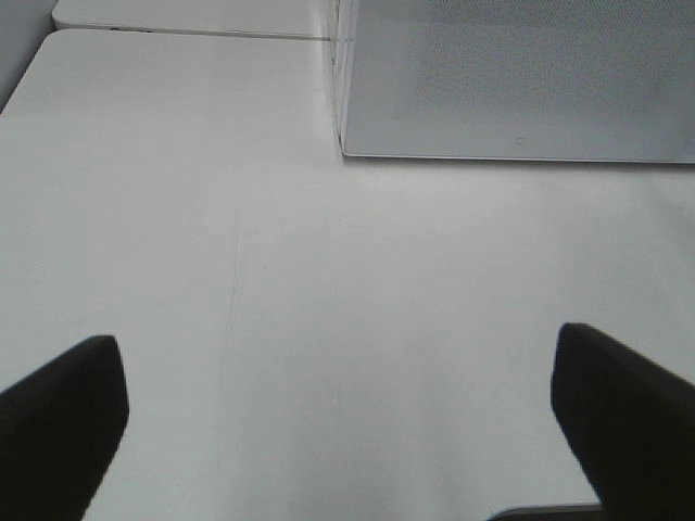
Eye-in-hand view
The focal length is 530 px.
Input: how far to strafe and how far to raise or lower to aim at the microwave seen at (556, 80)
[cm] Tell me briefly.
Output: Shift it 18.3 centimetres to the right and 3.4 centimetres up.
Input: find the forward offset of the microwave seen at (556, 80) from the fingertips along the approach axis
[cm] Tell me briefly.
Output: Looks like 36.9 centimetres.
